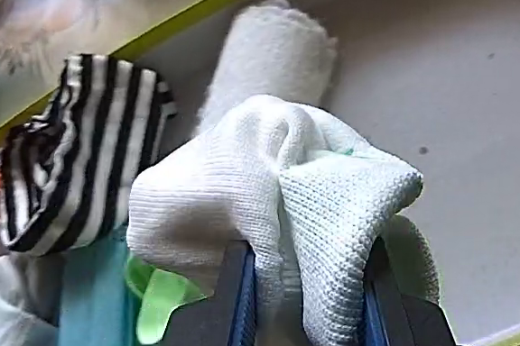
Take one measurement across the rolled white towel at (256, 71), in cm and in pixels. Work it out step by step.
Physical span ≈ 4.2 cm
Edges: (218, 58), (325, 95)
Span in the image = √((325 − 218)² + (95 − 58)²) = 113 px
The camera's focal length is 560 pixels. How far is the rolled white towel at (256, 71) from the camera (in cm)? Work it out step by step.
Depth = focal length × physical span ÷ span in the image = 560 × 4.2 ÷ 113 = 20.8 cm
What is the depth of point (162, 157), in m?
0.226
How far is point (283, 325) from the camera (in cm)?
11.5
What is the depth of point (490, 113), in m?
0.189
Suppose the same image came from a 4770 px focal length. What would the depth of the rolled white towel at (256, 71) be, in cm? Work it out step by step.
Depth = focal length × physical span ÷ span in the image = 4770 × 4.2 ÷ 113 = 177.3 cm
